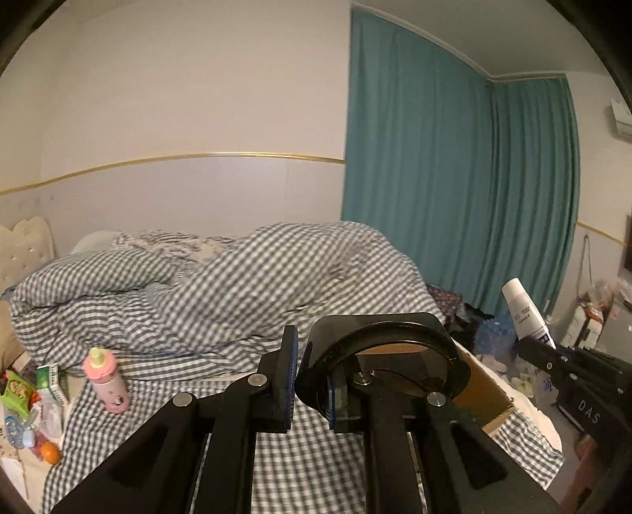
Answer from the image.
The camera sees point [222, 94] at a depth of 100.1 cm.
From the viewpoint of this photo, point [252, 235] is 54.9 cm away.
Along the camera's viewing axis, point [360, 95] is 119.7 cm out.
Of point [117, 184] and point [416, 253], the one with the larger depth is point [416, 253].
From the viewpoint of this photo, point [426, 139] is 142.3 cm away.
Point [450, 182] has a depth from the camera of 160.0 cm.
